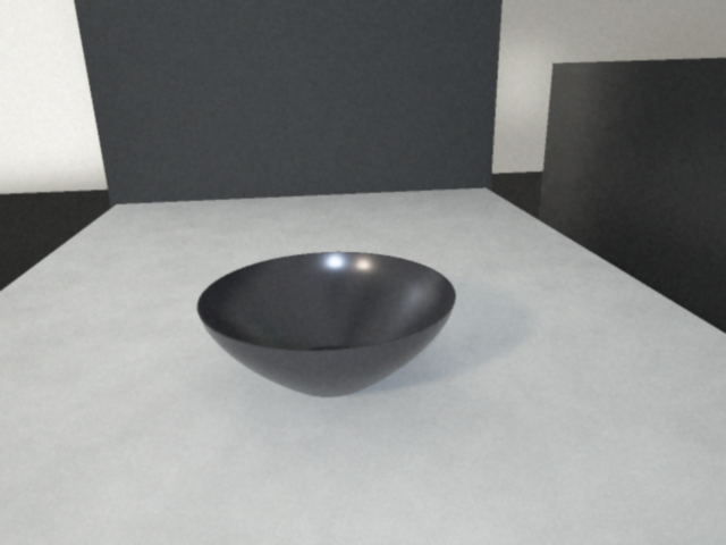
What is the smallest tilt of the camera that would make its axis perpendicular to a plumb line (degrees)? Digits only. 20
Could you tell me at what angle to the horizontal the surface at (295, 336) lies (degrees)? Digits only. 40
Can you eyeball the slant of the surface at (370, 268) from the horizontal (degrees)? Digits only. 63
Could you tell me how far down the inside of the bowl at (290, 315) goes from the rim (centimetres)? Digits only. 7
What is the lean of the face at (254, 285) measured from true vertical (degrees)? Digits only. 30
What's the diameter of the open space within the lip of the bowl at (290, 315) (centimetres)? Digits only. 20
